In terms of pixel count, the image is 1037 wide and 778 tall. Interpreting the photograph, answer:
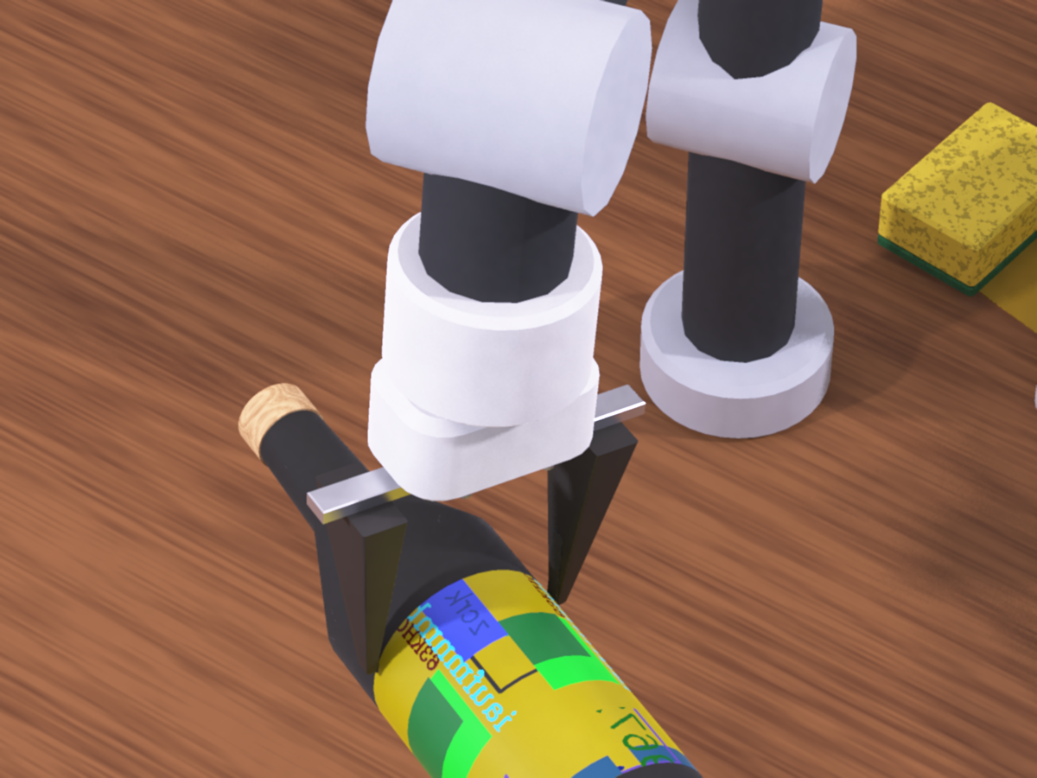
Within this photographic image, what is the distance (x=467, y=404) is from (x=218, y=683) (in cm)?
40.3

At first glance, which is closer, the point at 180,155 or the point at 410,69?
the point at 410,69

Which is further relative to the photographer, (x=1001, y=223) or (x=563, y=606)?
(x=1001, y=223)

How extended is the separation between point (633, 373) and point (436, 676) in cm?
43.6

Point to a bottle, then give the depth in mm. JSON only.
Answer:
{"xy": [467, 636], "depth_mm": 1318}

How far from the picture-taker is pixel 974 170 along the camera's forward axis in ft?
5.815

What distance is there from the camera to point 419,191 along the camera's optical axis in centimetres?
181.4

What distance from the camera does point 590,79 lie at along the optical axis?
1157 mm

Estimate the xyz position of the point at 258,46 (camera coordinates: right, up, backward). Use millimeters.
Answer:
(-134, 177, -1887)

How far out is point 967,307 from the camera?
1.758 meters

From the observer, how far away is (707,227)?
163.1cm

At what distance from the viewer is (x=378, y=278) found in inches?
69.79

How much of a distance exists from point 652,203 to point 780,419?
16.5 centimetres

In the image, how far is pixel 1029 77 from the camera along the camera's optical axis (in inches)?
73.60

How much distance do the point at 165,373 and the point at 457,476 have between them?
0.492 m

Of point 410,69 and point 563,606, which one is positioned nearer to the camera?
point 410,69

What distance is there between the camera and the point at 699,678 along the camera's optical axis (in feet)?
5.266

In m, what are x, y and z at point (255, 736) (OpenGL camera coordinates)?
(-0.114, -0.150, -1.584)
